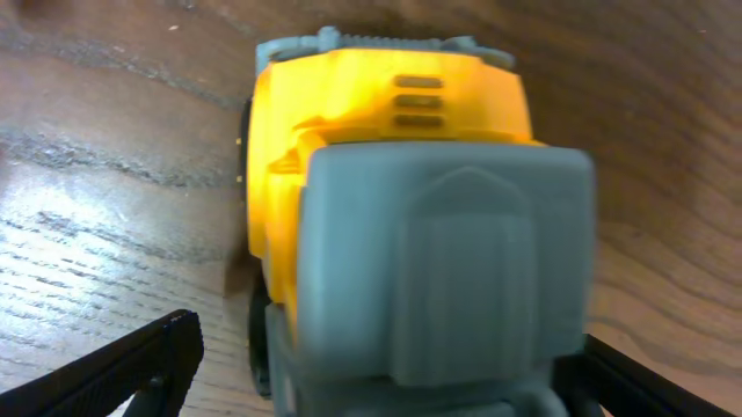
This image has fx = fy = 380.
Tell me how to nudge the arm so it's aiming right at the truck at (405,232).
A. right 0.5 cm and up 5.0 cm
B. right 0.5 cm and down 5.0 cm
A
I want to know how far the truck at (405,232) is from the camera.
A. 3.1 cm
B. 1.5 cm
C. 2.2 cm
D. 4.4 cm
D
